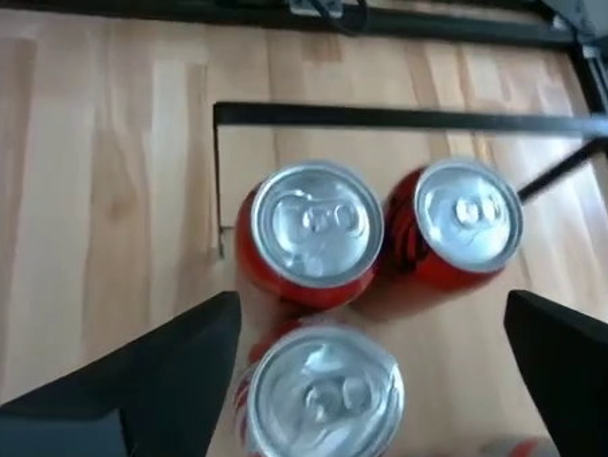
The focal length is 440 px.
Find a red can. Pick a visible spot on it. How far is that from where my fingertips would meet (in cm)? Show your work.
Where the fingertips would meet: at (382, 315), depth ≈ 10.9 cm
Red can: at (454, 223), depth ≈ 19.0 cm
Ahead = object depth - fingertip depth = 19.0 - 10.9 = 8.1 cm
Right of the fingertips ≈ 3.9 cm
Down from the fingertips ≈ -2.6 cm
Total distance = √(ahead² + right² + down²) = √(8.1² + 3.9² + (-2.6)²) = 9.4 cm
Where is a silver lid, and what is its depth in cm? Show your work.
Location: (316, 227)
Edges: (251, 224), (381, 224)
Span in the image = 381 - 251 = 130 px
Physical span ≈ 5.2 cm
Depth = focal length × physical span / span in the image = 440 × 5.2 / 130 = 17.6 cm
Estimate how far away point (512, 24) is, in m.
0.47
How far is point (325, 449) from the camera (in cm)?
14.8
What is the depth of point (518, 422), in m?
0.30
